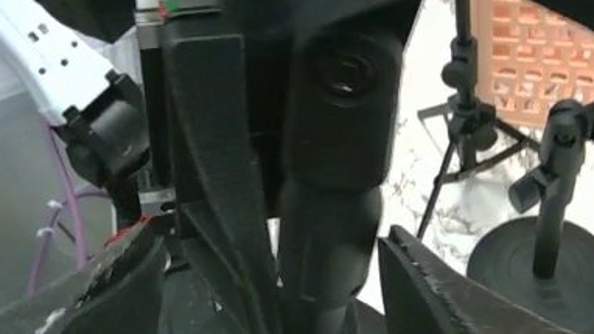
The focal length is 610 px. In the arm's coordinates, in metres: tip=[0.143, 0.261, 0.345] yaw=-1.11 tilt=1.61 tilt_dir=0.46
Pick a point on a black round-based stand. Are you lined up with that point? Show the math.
Black round-based stand: pixel (580, 297)
Spot straight below the gripper: (286, 275)
Gap right in the picture ≈ 0.152 m
Gap up in the picture ≈ 0.135 m (as if seen from straight overhead; perspective puts the point's pixel below the landing spot)
Picture right, in the arm's axes = (cos(yaw), sin(yaw)) = (cos(-1.11), sin(-1.11)) = (0.445, -0.896)
Picture up, in the arm's axes = (-sin(yaw), cos(yaw)) = (0.896, 0.445)
Move = gap right × picture right + gap up × picture up = 0.152 × (0.445, -0.896) + 0.135 × (0.896, 0.445) = (0.189, -0.076) m
New position = tip + move = (0.143, 0.261) + (0.189, -0.076) = (0.332, 0.185) m
Length of the move = √(0.189² + (-0.076)²) = 0.204 m
Lined up (within 0.02 m)? 0.204 ≥ 0.02, so no
